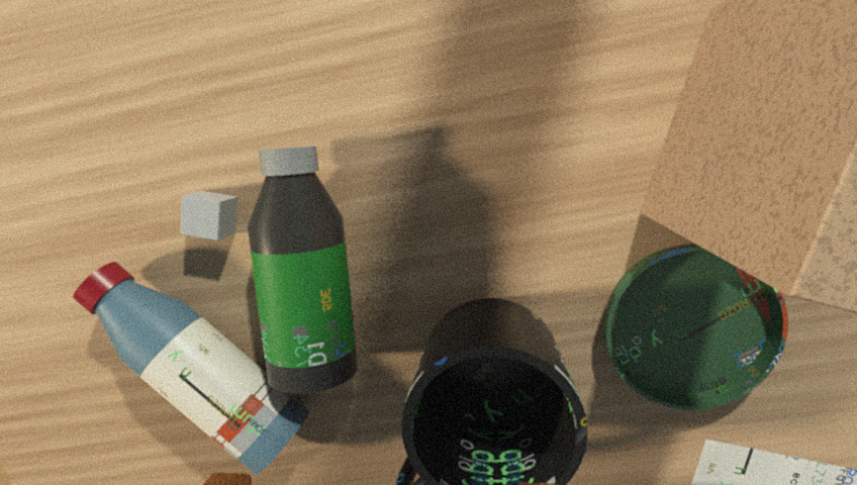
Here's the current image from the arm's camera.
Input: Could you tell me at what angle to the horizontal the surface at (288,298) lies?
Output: ~1 deg
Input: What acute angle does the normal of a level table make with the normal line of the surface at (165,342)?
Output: ~36 deg
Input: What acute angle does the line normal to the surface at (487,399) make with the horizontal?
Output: ~90 deg
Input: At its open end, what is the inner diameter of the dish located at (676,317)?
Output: ~9.0 centimetres
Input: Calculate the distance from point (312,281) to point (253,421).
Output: ~9.4 centimetres
